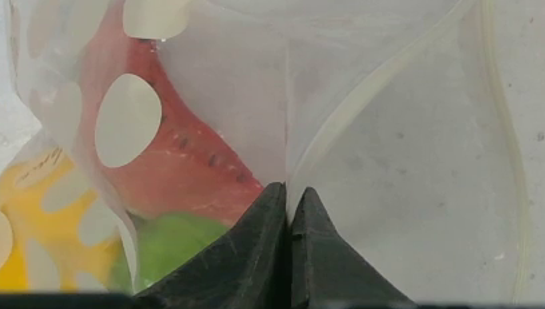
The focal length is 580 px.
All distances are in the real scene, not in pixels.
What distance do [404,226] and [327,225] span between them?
254mm

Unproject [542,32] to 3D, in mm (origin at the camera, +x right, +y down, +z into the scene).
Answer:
(181, -81, 369)

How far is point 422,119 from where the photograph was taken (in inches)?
14.18

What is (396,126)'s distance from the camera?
0.359m

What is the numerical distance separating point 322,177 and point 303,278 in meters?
0.269

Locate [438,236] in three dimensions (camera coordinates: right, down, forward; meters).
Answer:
(0.104, 0.051, 0.356)

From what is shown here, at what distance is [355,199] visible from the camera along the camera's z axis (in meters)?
0.354

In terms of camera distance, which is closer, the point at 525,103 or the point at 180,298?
the point at 180,298

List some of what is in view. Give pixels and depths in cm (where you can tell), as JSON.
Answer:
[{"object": "zip-top bag", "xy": [285, 56]}, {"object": "zipper", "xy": [516, 149], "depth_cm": 36.2}]

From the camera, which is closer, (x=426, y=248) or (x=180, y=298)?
(x=180, y=298)

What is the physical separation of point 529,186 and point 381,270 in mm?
111

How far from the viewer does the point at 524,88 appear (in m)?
0.366

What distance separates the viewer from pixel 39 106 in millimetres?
333

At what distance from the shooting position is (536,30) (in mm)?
369

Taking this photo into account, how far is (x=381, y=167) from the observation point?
0.356m

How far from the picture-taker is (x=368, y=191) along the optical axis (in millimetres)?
355

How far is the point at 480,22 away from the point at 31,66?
0.277 metres
